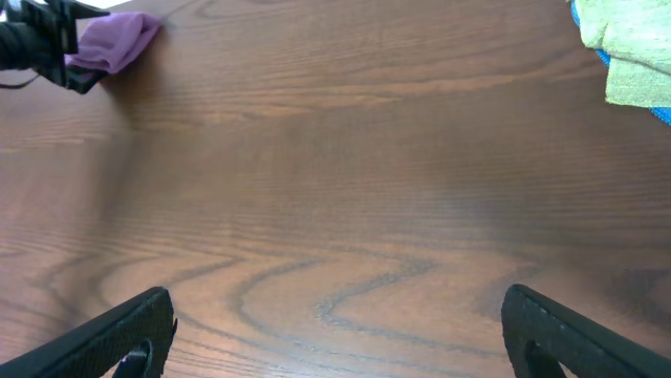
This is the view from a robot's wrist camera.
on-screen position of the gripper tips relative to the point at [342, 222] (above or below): Below.
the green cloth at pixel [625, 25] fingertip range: 35cm.
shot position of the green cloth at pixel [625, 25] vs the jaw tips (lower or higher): Higher.
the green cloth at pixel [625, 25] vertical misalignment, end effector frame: 8cm up.
